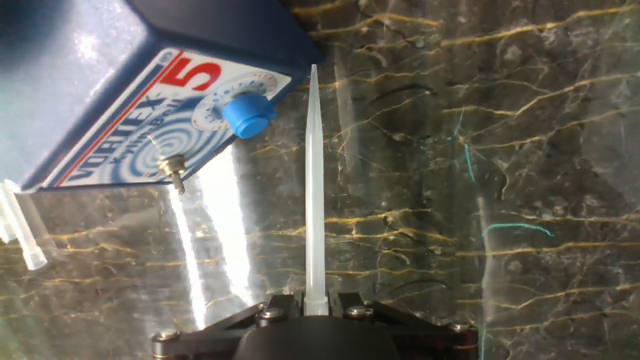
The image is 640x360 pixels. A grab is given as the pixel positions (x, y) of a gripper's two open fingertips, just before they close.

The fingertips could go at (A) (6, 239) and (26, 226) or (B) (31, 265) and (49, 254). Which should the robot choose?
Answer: B

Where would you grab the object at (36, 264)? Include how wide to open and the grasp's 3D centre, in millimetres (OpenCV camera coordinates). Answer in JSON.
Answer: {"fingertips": [[22, 257], [42, 244]], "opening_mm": 33, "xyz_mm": [-264, 69, 412]}

